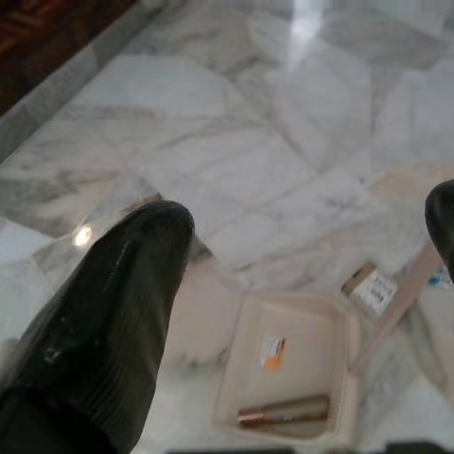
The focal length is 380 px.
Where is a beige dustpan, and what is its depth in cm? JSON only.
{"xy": [320, 331], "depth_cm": 80.7}
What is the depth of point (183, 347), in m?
0.783
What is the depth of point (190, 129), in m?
1.108
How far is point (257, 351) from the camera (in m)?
0.780
